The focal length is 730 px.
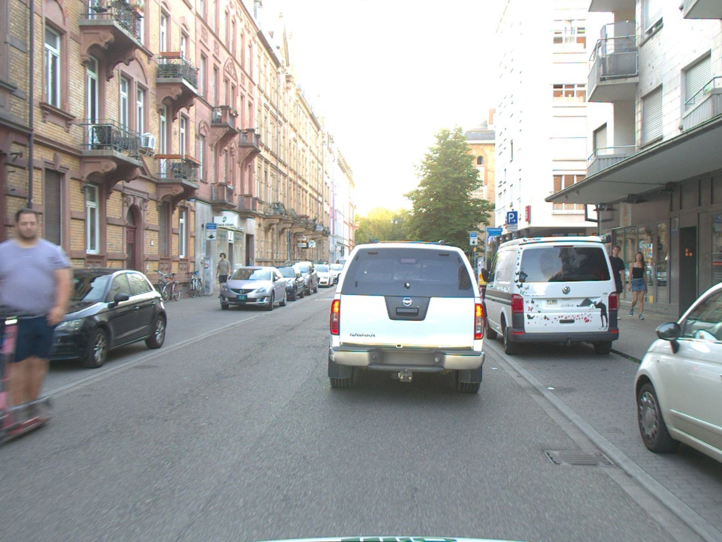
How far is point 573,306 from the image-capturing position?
12245mm

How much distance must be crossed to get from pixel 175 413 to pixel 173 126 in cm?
2351

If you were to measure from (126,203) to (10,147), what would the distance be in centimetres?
731

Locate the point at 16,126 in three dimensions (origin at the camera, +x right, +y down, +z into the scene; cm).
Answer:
(-809, -323, 1706)

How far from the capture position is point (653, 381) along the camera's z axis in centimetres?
635

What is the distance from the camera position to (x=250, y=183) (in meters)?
44.9

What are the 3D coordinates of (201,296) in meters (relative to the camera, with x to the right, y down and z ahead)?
(-6.99, 1.06, 31.85)

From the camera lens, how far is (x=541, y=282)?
484 inches

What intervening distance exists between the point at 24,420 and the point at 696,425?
226 inches

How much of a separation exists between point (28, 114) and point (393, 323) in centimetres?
1388

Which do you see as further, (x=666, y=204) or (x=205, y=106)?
(x=205, y=106)

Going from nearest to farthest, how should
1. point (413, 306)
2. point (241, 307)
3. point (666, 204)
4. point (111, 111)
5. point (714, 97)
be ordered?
point (413, 306)
point (714, 97)
point (666, 204)
point (111, 111)
point (241, 307)

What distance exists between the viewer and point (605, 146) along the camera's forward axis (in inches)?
831

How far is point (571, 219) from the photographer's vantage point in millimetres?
39427

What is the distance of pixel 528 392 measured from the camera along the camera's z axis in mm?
9126

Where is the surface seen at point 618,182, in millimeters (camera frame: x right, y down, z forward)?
(7090, -2321, 20037)

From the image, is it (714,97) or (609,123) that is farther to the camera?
(609,123)

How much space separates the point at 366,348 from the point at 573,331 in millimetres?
5516

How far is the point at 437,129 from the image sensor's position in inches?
2433

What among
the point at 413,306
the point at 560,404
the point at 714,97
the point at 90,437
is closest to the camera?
the point at 90,437

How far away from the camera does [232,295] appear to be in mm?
24439

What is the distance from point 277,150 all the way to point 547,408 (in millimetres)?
47846

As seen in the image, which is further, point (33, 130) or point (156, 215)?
point (156, 215)
